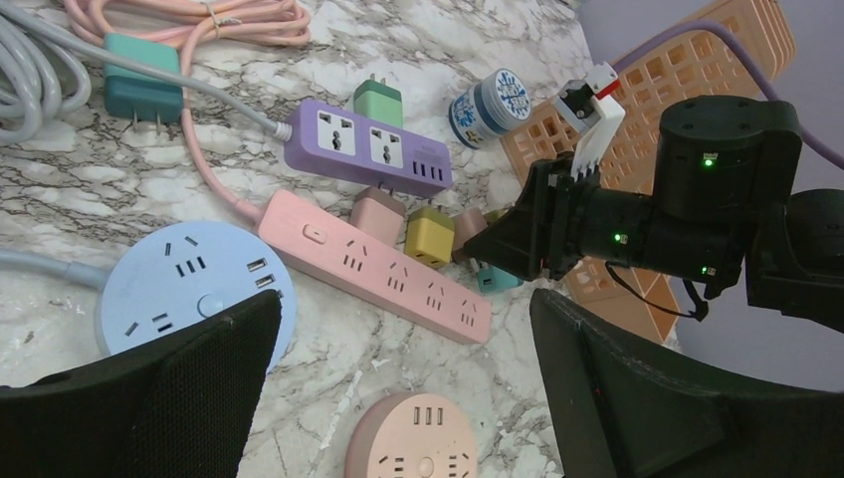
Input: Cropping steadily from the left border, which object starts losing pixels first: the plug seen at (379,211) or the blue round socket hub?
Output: The blue round socket hub
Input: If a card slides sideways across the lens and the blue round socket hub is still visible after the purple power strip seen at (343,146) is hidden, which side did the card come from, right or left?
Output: Right
